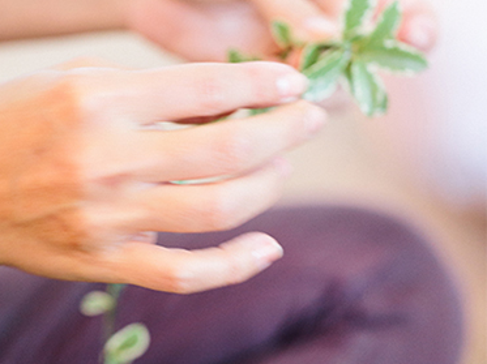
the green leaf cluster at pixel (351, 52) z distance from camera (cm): 51.0
